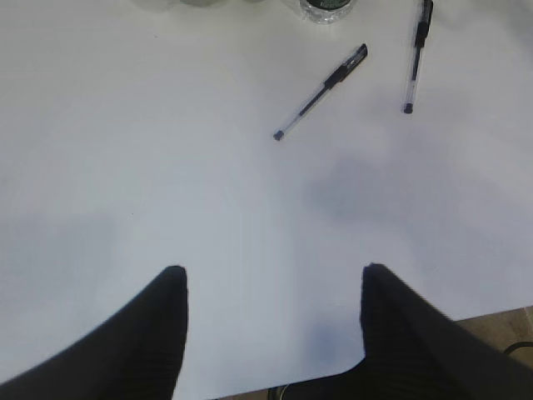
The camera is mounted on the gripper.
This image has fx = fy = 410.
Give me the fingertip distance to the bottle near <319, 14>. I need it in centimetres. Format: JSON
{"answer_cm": 41}
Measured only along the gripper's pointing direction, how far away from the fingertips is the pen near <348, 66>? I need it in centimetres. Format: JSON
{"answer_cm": 37}
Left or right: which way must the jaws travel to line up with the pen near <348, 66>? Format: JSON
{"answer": "right"}
